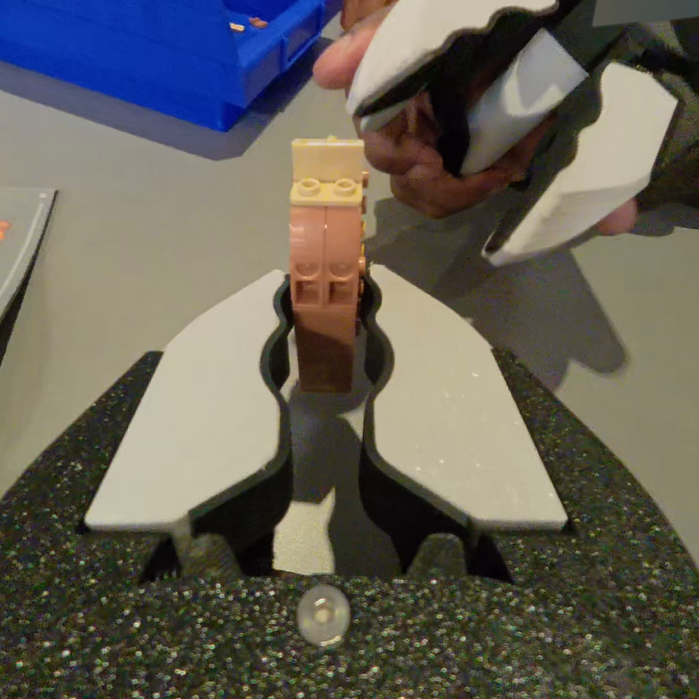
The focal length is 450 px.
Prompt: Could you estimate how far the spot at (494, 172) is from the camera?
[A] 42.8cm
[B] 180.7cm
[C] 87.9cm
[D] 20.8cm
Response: [D] 20.8cm

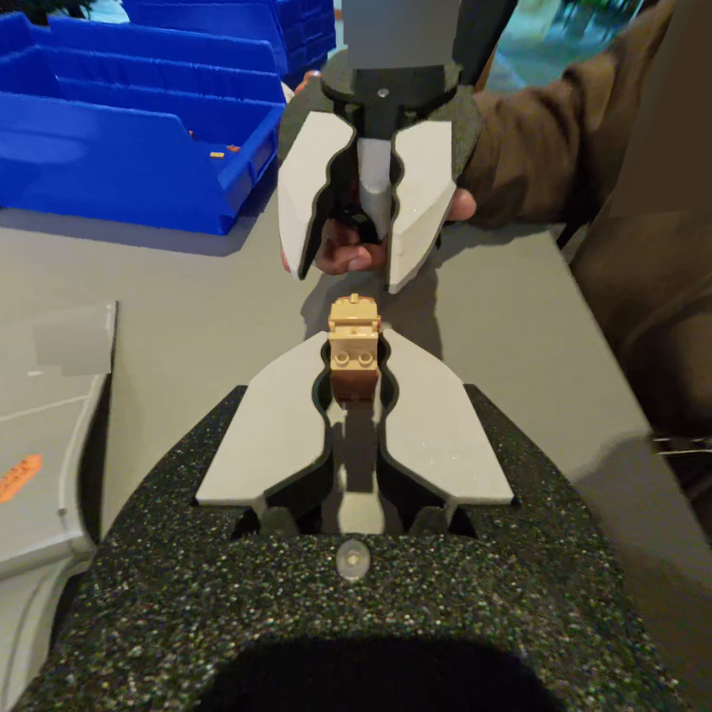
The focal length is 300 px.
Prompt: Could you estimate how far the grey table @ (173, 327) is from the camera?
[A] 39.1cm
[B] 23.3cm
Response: [B] 23.3cm

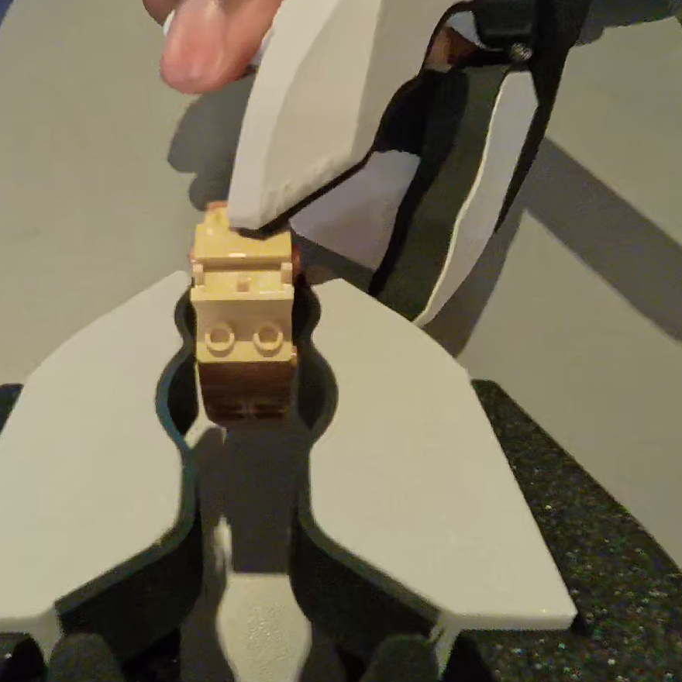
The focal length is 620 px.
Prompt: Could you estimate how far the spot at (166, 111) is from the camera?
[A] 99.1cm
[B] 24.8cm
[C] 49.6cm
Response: [B] 24.8cm

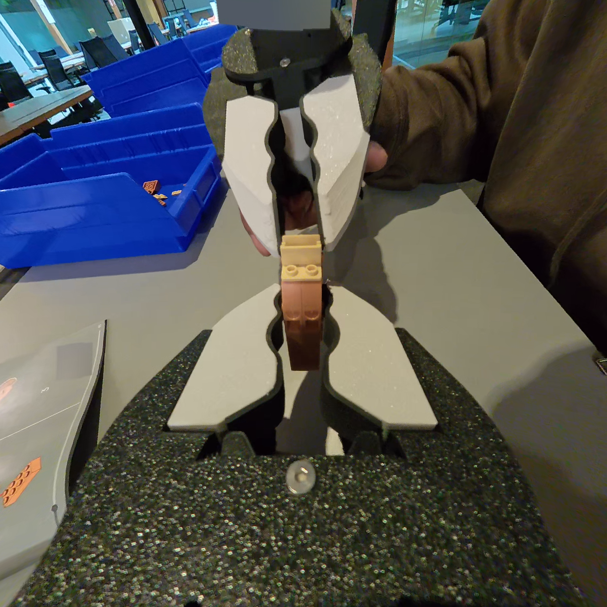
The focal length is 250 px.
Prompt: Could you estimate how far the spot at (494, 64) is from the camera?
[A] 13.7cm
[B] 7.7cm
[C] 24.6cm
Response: [C] 24.6cm

